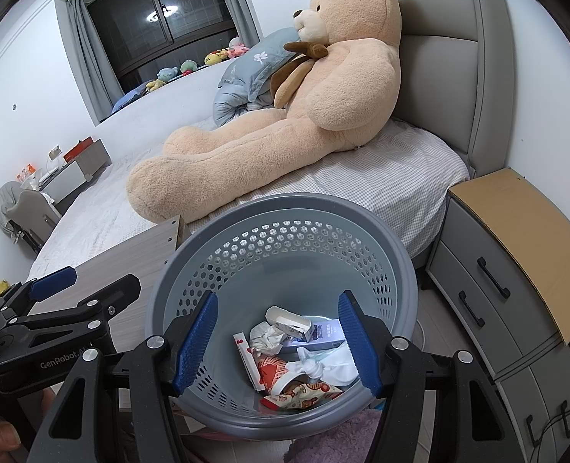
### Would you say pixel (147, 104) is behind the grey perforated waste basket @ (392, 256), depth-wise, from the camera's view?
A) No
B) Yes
B

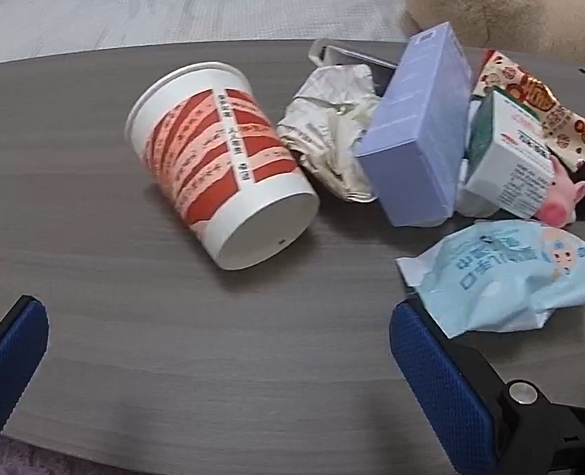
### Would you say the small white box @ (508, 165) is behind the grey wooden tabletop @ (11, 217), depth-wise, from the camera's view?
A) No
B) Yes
A

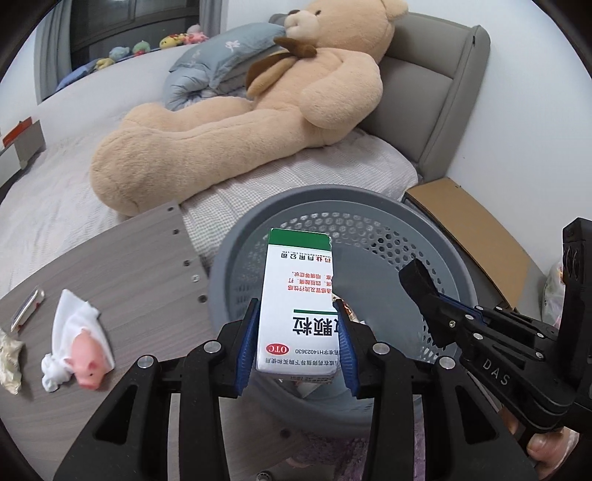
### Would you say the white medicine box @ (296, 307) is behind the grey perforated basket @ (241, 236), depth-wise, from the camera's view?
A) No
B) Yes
A

